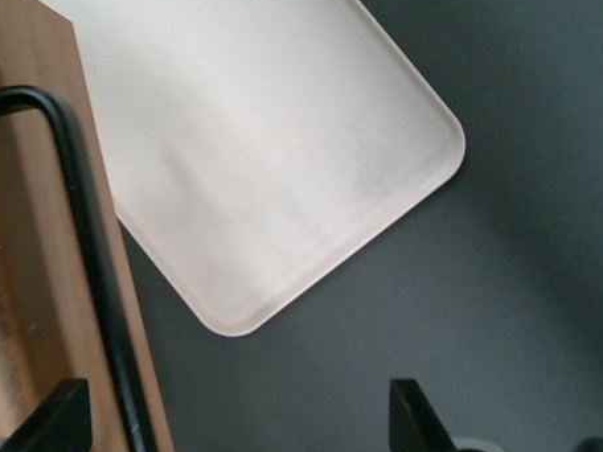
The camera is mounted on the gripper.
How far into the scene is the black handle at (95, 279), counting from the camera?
173 mm

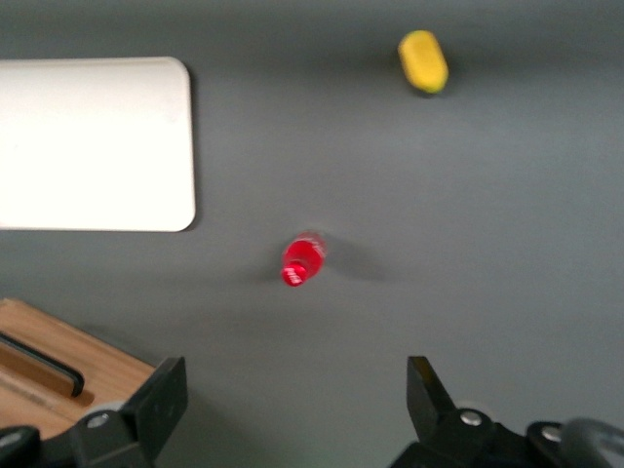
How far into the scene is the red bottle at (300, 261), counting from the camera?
441 mm

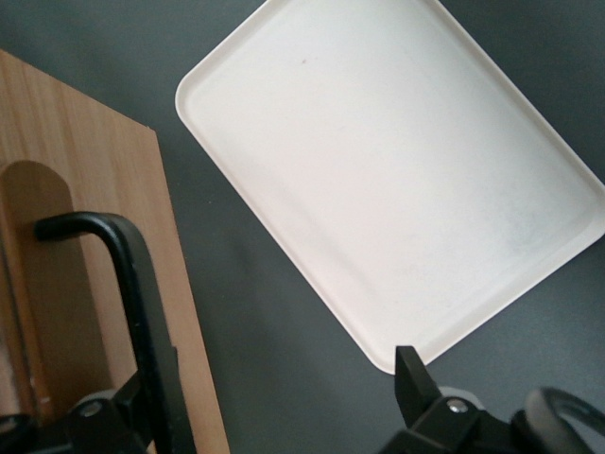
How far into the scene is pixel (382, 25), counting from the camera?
360 mm

